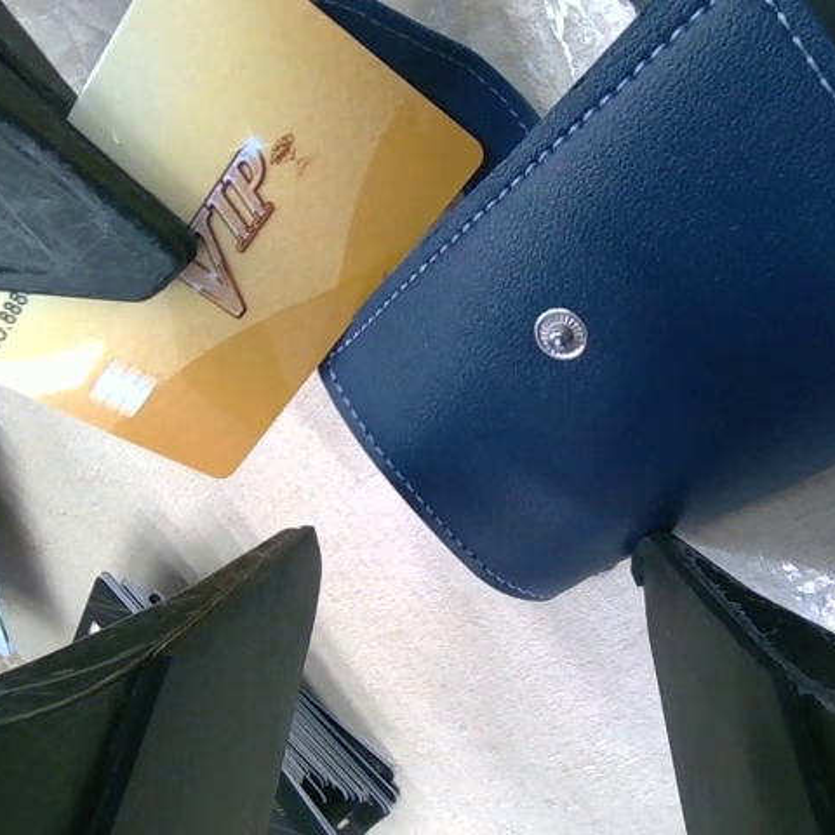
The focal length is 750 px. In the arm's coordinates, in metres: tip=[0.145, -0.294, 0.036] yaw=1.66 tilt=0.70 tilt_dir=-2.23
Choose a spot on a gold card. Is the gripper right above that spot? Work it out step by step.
Gold card: pixel (247, 112)
Going straight down, the gripper lands at: (477, 546)
Gap right in the picture ≈ -0.024 m
Gap up in the picture ≈ 0.079 m
Picture right, in the arm's axes = (cos(yaw), sin(yaw)) = (cos(1.66), sin(1.66)) = (-0.089, 0.996)
Picture up, in the arm's axes = (-sin(yaw), cos(yaw)) = (-0.996, -0.089)
Move = gap right × picture right + gap up × picture up = -0.024 × (-0.089, 0.996) + 0.079 × (-0.996, -0.089) = (-0.077, -0.031) m
New position = tip + move = (0.145, -0.294) + (-0.077, -0.031) = (0.068, -0.325) m
Length of the move = √((-0.077)² + (-0.031)²) = 0.083 m
Lined up (within 0.02 m)? 0.083 ≥ 0.02, so no
